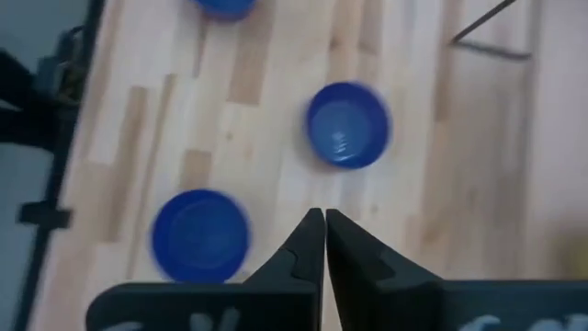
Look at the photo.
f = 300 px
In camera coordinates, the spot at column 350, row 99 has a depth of 42.1 centimetres.
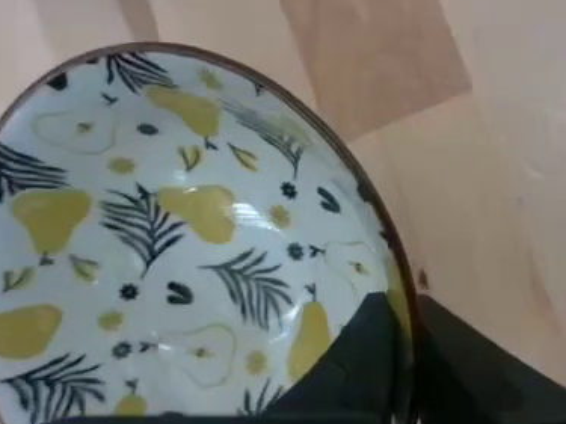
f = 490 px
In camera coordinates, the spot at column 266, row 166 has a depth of 13.9 centimetres.
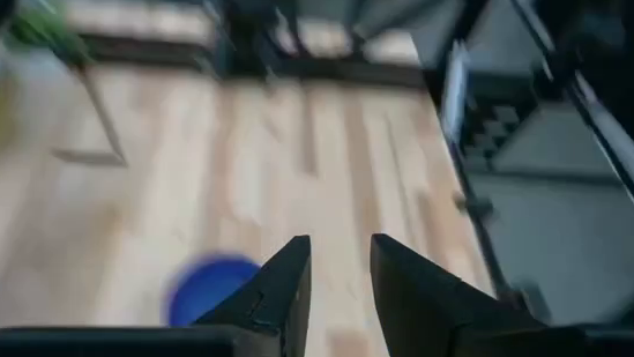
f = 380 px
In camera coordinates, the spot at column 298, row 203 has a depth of 55.5 centimetres.
